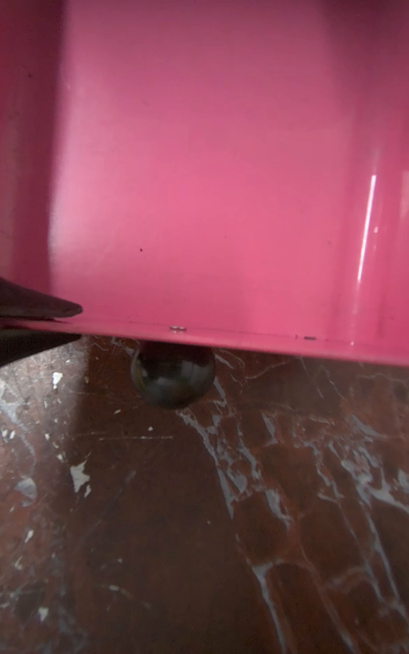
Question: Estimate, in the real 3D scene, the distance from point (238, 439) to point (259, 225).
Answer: 11.5 centimeters.

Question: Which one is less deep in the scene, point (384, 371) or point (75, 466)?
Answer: Point (75, 466).

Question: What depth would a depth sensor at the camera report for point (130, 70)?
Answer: 11.8 centimeters.

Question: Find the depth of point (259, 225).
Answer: 12.3 centimeters.

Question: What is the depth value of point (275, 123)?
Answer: 12.3 centimeters.

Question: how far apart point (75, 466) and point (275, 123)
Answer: 20.4 centimeters.

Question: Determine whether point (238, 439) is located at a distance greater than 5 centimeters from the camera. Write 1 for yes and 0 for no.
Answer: 1

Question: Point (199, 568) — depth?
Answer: 10.6 centimeters.

